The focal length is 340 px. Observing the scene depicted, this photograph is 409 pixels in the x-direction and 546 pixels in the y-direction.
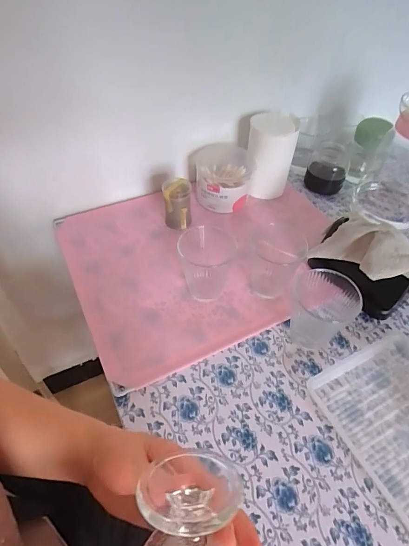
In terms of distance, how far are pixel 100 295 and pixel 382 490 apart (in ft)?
1.295

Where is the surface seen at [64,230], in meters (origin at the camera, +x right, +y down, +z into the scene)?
(-0.224, -0.067, 0.546)

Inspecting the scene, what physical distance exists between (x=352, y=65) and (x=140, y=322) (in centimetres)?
67.5

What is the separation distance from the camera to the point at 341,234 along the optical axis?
0.482 m

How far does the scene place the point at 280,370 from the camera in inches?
16.66

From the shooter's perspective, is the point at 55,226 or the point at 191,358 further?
the point at 55,226

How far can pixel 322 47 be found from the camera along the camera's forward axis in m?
0.620

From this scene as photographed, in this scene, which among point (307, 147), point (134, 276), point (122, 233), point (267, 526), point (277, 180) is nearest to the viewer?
point (267, 526)

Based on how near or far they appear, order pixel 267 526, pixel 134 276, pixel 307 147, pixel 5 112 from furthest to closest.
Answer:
pixel 307 147 > pixel 134 276 > pixel 5 112 > pixel 267 526

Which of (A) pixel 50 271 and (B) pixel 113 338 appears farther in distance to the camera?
(A) pixel 50 271

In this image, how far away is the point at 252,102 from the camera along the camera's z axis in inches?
25.55

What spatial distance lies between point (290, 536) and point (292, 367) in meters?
0.171

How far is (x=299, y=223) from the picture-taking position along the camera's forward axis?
605 mm

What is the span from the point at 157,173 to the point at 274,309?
0.314m

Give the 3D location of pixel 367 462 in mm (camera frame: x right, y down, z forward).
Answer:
(171, 198, 359)

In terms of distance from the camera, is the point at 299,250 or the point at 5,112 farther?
the point at 299,250

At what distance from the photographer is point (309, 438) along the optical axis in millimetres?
373

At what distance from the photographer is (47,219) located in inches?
22.13

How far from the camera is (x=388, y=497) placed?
338mm

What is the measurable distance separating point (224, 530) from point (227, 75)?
0.555 meters

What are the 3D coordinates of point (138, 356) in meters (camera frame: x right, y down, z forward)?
(-0.081, 0.103, 0.423)

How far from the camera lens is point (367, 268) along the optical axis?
447mm

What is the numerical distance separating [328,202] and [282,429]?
0.450 metres
